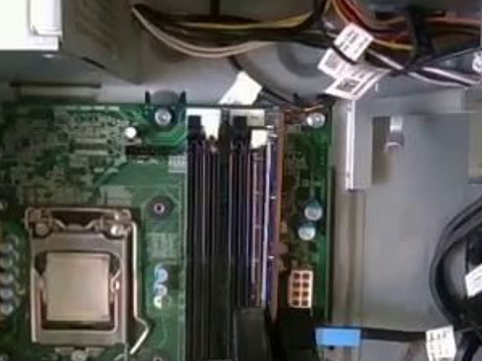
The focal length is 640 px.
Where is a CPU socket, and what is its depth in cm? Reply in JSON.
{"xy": [84, 295], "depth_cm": 30.3}
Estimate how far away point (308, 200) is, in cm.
30.5
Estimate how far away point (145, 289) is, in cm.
30.8
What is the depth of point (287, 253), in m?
0.30
